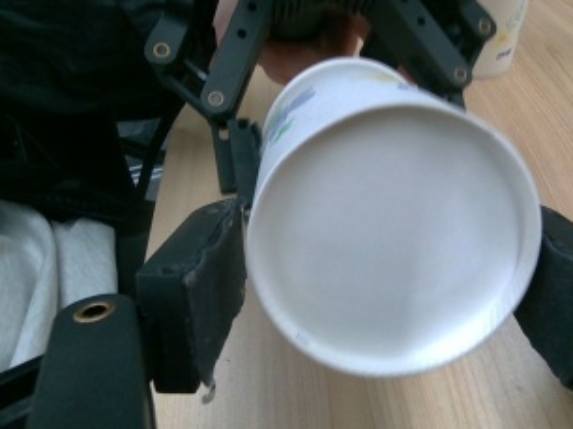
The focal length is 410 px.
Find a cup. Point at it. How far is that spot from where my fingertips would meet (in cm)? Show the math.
Where the fingertips would meet: pixel (368, 227), depth: about 11.2 cm
Cup: pixel (390, 240), depth: about 7.1 cm
Forward = object depth - fingertip depth = 7.1 - 11.2 = -4.1 cm
Right of the fingertips: about 0.1 cm
Down from the fingertips: about 0.0 cm
Straight-line distance = sqrt(forward^2 + right^2 + down^2) = sqrt((-4.1)^2 + 0.1^2 + 0.0^2) = 4.1 cm
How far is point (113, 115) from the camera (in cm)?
36.8
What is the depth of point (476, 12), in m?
0.149
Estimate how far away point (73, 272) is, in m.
0.288
